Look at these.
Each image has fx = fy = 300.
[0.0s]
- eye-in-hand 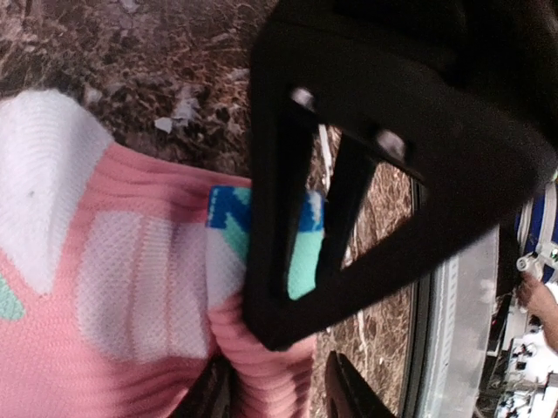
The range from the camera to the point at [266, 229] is seven centimetres.
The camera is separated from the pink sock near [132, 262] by seven centimetres.
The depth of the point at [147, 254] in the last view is eight centimetres.
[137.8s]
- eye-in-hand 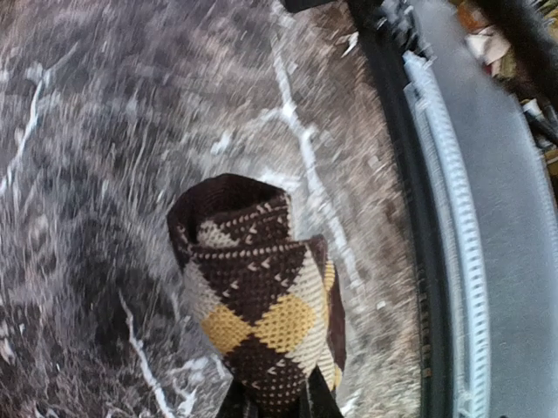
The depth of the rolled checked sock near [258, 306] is six centimetres.
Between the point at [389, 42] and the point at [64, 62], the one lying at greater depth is the point at [389, 42].
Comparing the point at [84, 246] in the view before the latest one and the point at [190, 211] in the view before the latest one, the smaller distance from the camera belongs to the point at [84, 246] in the view before the latest one.
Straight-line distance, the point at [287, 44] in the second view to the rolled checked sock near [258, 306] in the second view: twenty-nine centimetres.
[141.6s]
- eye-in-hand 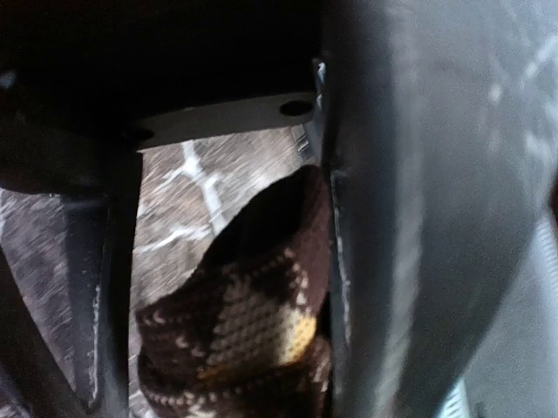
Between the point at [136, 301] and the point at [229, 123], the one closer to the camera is the point at [229, 123].
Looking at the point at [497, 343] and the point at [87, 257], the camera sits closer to the point at [87, 257].
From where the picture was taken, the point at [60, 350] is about twenty centimetres away.
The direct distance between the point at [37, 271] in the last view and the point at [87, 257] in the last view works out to twenty-three centimetres.
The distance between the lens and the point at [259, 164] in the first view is seven centimetres.
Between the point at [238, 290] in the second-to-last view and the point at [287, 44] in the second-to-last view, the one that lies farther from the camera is the point at [287, 44] in the second-to-last view.
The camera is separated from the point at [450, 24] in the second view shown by forty-nine centimetres.
